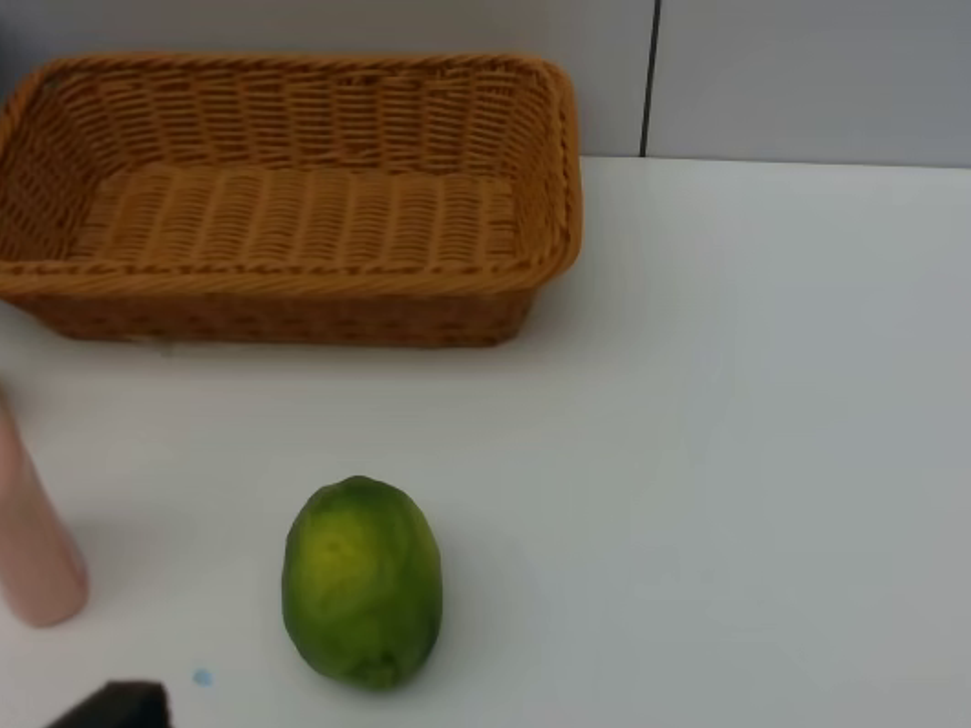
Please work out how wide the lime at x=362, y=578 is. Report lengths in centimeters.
Looks like 5.6 centimeters.
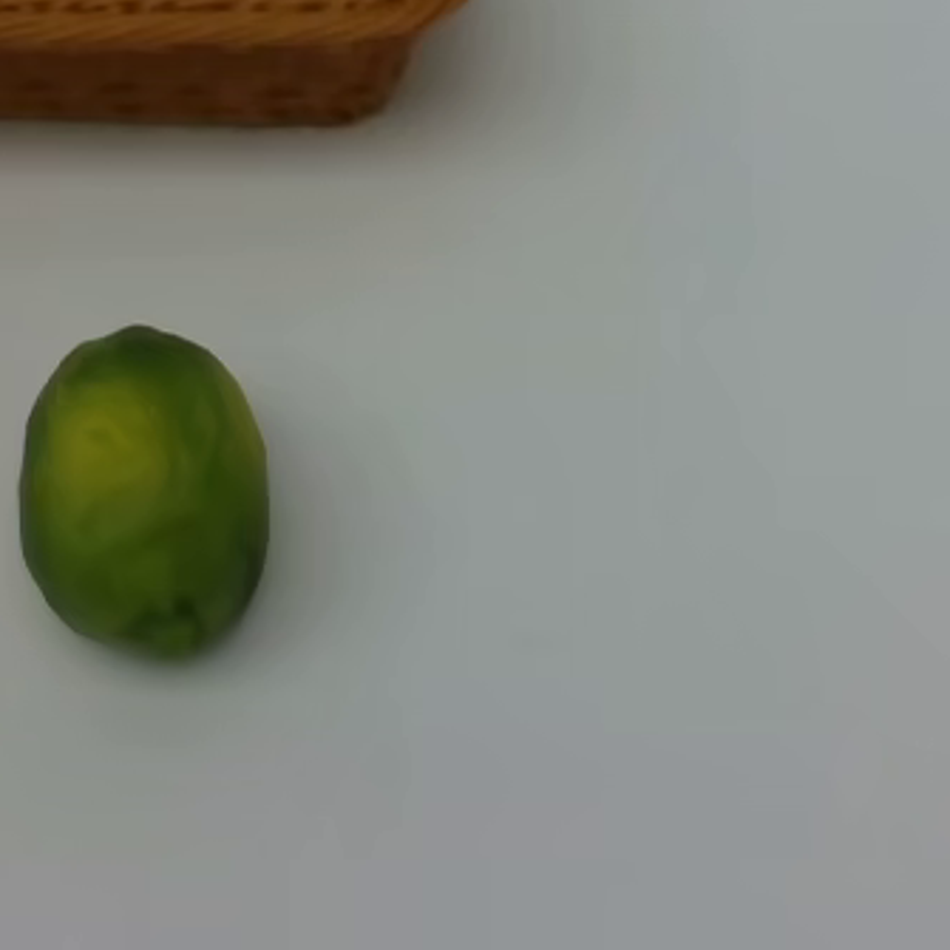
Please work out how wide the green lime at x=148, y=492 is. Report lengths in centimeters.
Looks like 5.7 centimeters.
